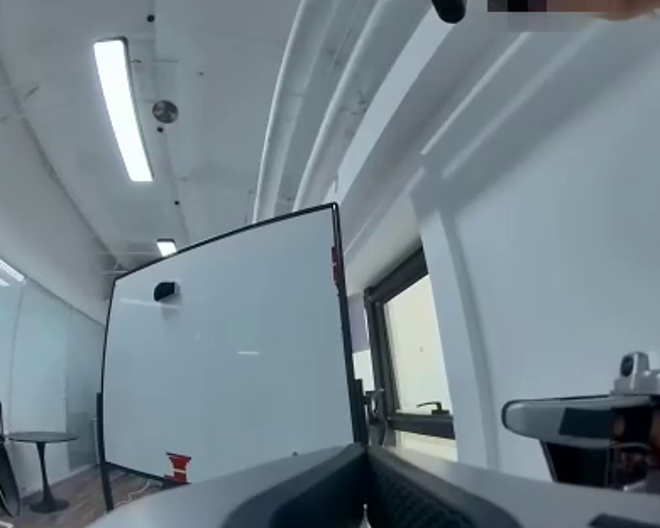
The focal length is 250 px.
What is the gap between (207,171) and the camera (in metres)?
2.633

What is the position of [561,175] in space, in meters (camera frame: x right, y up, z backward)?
(0.503, 0.229, -0.442)

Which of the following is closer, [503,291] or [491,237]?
[503,291]

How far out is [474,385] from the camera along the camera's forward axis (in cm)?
54.0

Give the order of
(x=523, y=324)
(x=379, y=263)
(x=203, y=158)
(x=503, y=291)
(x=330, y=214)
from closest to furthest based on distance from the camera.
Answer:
(x=523, y=324) < (x=503, y=291) < (x=330, y=214) < (x=379, y=263) < (x=203, y=158)

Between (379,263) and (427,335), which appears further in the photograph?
(379,263)

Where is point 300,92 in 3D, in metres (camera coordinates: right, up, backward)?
(-0.109, 0.584, -0.823)

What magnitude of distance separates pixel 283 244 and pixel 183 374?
578 mm

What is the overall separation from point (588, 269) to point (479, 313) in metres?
0.299

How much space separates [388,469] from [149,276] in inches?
50.73

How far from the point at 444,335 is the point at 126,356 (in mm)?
1267

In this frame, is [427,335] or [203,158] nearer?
[427,335]

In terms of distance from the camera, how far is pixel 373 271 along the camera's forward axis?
1518 millimetres

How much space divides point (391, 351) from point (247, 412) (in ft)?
3.540

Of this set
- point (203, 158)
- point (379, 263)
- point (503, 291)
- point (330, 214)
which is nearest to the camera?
point (503, 291)

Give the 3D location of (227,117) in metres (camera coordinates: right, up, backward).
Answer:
(-0.906, 1.307, -2.147)

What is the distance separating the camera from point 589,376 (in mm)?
316

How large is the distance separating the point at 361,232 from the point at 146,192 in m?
2.884

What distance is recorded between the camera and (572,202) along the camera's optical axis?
41.3 centimetres

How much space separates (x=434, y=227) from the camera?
78.3 centimetres

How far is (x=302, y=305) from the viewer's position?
0.758 metres

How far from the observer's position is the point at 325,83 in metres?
1.271

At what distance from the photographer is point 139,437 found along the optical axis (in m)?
0.745
